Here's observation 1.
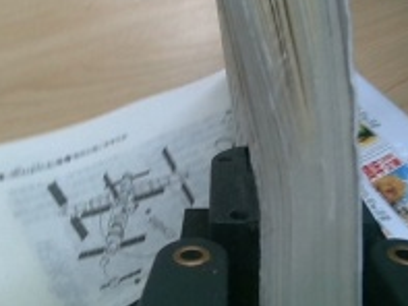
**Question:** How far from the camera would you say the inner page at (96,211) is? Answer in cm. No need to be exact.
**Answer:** That's 17 cm.

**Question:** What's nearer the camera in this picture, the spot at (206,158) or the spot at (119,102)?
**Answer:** That would be the spot at (206,158).

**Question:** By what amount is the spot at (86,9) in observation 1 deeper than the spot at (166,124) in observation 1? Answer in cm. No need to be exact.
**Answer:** 7 cm more distance.

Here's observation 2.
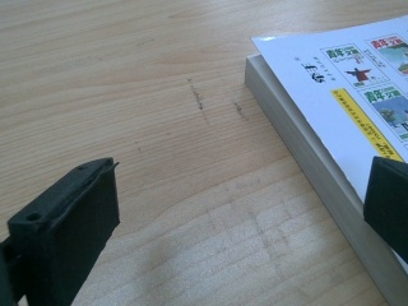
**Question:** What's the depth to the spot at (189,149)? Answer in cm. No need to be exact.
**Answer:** About 15 cm.

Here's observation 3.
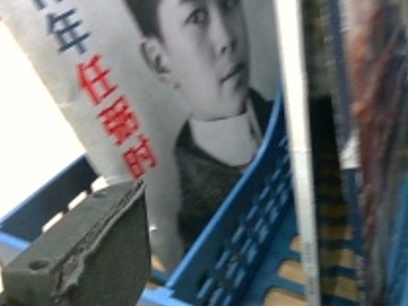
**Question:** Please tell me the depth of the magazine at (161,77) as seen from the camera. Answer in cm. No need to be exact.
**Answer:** That's 22 cm.

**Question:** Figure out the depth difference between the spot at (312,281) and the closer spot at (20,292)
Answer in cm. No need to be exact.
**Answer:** By about 13 cm.

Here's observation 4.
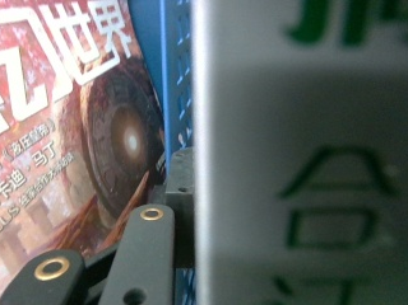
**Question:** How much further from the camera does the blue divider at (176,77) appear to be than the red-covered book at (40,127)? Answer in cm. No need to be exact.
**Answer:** Looks like 2 cm.

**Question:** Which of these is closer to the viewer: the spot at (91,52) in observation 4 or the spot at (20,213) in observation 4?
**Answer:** The spot at (20,213) in observation 4, I think.

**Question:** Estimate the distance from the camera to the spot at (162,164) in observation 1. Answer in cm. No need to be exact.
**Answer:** Its depth is about 19 cm.

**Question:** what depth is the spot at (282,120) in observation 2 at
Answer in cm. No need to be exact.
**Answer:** Roughly 15 cm from the viewpoint.

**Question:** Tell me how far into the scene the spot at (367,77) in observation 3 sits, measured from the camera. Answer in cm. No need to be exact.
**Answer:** Approximately 16 cm.

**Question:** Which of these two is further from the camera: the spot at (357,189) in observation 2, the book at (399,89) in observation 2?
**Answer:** The book at (399,89) in observation 2 is deeper.

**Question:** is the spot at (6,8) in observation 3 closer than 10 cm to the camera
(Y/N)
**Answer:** N.

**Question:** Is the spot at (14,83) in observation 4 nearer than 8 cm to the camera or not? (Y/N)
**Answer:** N.

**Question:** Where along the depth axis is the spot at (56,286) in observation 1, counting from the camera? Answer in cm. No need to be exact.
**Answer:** Its depth is about 15 cm.

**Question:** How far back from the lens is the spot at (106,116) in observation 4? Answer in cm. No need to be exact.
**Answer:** Roughly 16 cm.

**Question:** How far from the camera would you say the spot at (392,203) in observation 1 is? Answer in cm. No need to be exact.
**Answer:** Roughly 18 cm.

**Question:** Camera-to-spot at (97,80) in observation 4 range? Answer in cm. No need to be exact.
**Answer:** Somewhere near 16 cm.

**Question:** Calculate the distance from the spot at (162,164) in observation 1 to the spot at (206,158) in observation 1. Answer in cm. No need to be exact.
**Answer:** ~2 cm

